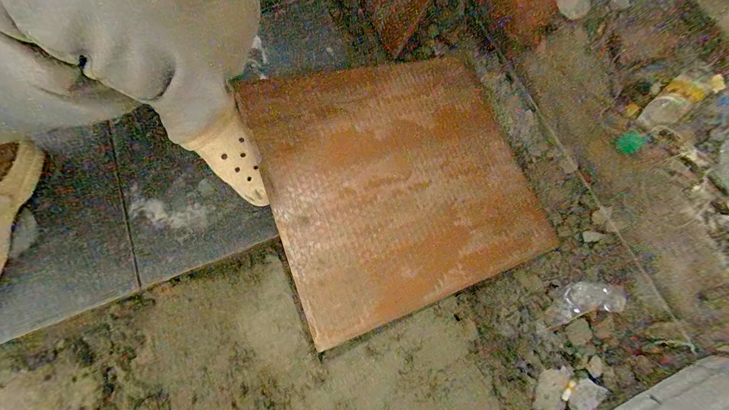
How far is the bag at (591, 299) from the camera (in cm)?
48.4
